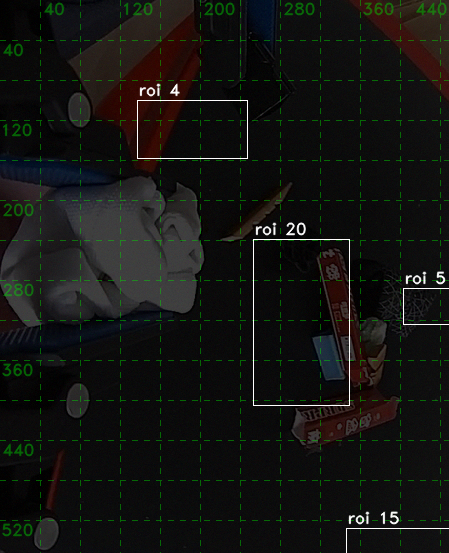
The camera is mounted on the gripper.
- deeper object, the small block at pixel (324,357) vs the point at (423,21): the point at (423,21)
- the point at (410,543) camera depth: 321 millimeters
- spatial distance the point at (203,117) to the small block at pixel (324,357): 168 millimeters
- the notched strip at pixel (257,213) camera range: 260 millimeters
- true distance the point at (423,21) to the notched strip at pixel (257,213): 964 millimeters
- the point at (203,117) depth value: 257 millimeters
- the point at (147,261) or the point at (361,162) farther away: the point at (361,162)
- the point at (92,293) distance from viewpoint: 95 millimeters
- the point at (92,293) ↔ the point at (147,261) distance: 14 millimeters
